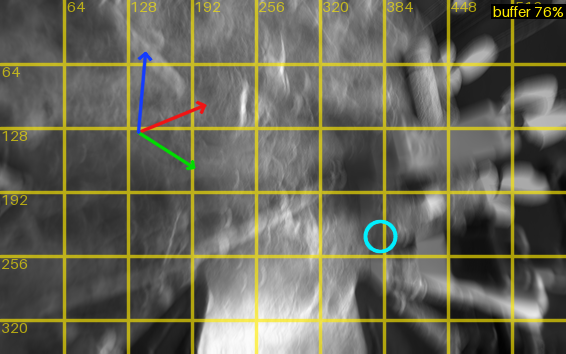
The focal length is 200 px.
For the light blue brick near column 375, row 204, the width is 4 centimeters.
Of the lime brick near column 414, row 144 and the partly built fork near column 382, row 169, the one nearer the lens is the lime brick.
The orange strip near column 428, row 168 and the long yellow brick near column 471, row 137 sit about 3 centimeters from each other.
